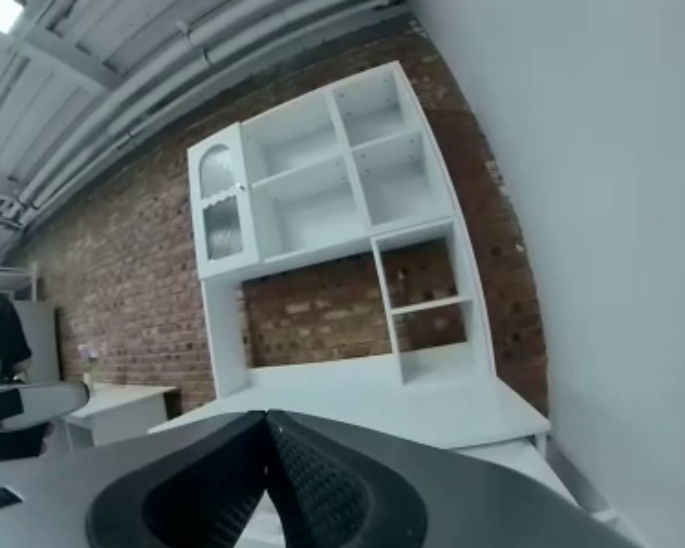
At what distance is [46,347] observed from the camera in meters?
1.48

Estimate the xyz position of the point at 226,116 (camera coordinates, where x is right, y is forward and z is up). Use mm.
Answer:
(-669, 1439, 972)

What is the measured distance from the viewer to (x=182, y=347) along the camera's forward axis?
1.34m

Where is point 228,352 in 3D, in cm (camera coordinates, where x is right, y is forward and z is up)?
(-47.4, 107.6, -34.0)

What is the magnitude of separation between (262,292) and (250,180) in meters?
0.53

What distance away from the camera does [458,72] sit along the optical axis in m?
1.15

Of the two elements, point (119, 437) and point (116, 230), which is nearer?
point (119, 437)

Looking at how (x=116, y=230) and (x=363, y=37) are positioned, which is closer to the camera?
(x=363, y=37)

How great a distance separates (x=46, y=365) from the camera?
1.45 m

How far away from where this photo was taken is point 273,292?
1.28 m

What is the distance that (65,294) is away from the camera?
164.2cm

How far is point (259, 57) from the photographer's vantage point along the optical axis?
4.472ft

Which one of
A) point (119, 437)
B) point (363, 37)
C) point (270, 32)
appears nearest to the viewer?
point (119, 437)

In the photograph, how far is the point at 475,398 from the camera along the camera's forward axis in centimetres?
67.0

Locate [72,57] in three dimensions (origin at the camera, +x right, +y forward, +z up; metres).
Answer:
(-1.525, 0.885, 1.341)

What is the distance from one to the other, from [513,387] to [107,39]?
9.363 feet

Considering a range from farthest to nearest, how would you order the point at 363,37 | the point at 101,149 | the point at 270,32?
the point at 101,149, the point at 363,37, the point at 270,32

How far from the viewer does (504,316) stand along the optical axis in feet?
3.58

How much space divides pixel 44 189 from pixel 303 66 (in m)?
2.44

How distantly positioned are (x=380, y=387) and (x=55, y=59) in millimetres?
2345

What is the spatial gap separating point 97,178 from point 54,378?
5.983 feet

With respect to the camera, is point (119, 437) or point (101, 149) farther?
point (101, 149)

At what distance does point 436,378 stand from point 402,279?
1.405 ft
